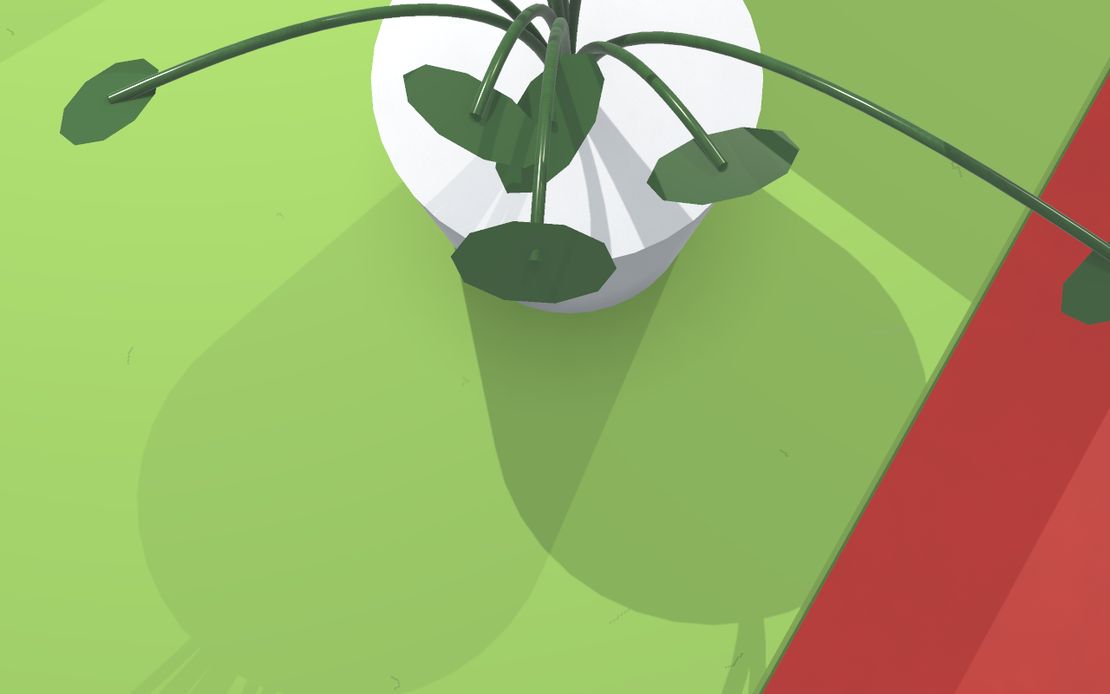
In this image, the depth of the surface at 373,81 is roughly 1110 mm.
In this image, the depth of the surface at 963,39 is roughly 1245 mm.
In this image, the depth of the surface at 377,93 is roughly 1109 mm.
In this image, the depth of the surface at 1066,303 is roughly 914 mm.
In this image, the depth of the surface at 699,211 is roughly 1095 mm.
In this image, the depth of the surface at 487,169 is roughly 1101 mm.
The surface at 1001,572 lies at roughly 2132 mm from the camera.
